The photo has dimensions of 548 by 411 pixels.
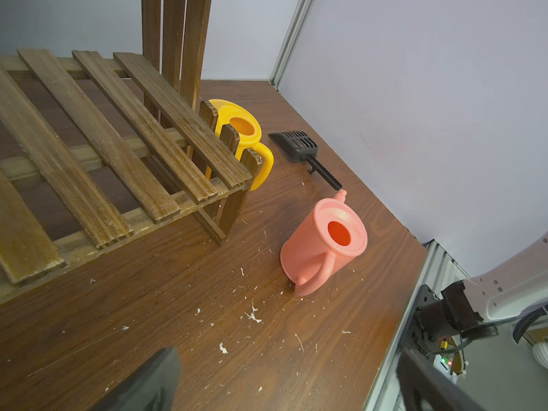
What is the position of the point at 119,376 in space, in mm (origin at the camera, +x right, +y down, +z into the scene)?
(-164, 171, 243)

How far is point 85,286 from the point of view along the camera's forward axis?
0.938 ft

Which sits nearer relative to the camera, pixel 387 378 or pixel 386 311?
pixel 387 378

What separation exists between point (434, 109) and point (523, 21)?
0.189 metres

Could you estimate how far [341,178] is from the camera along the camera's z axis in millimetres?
650

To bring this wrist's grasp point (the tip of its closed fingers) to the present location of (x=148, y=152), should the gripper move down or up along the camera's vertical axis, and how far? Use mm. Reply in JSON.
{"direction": "up", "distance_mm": 107}

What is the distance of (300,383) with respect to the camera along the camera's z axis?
11.89 inches

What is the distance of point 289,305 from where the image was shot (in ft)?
1.205

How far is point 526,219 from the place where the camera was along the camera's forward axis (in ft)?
1.679

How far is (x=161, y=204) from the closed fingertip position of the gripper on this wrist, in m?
0.163

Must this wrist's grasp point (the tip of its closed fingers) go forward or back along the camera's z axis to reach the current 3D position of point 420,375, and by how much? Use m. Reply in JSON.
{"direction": "back", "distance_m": 0.021}

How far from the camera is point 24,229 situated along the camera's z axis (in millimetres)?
165

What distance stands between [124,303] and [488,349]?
29.02 inches

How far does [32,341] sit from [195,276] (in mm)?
170

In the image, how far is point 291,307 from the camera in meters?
0.366

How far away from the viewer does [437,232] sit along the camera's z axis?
0.649 meters

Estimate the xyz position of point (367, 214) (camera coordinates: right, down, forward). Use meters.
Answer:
(0.250, 0.025, 0.601)

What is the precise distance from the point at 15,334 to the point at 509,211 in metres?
0.893

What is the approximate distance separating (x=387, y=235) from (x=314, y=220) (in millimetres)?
359

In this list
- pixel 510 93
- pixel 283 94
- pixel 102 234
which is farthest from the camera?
pixel 283 94

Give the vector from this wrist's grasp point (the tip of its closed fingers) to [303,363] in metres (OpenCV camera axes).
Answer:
(0.039, 0.158, 0.229)

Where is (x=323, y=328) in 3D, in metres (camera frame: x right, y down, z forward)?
(0.083, 0.191, 0.364)

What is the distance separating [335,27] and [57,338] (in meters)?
0.868

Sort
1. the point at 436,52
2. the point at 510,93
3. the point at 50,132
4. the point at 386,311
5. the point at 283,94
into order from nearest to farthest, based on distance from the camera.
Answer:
the point at 50,132, the point at 386,311, the point at 510,93, the point at 436,52, the point at 283,94

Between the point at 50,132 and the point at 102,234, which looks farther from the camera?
the point at 50,132

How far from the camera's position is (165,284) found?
1.056ft

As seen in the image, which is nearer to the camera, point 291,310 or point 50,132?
point 50,132
